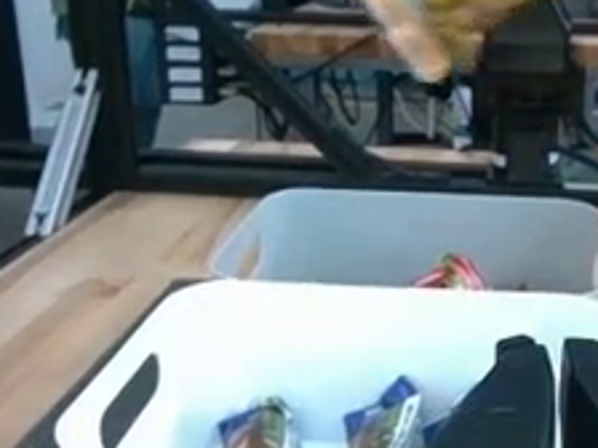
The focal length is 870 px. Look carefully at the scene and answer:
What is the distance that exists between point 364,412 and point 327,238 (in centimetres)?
14.8

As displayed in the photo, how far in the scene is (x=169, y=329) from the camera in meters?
0.390

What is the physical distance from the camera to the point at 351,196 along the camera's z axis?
51.9 cm

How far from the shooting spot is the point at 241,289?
397 millimetres

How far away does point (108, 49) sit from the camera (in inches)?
30.43

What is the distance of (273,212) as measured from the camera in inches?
20.38

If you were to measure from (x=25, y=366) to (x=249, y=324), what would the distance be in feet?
0.559

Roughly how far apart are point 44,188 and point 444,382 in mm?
443

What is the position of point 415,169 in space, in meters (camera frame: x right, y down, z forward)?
(0.109, -0.051, 0.805)

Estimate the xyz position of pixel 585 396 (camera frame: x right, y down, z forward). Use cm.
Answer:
(2.9, 1.8, 8.5)

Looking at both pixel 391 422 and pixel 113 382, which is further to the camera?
pixel 391 422

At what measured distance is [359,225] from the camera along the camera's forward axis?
52.5cm

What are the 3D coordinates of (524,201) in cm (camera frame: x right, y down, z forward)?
(13.2, -1.4, 49.9)

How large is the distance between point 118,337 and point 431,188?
0.305m

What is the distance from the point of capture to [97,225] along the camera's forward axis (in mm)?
732

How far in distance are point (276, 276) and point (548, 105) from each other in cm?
31.9

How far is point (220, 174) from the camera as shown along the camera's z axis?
79.5cm

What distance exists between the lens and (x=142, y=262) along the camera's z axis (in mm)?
653

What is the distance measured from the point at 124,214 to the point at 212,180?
3.16 inches
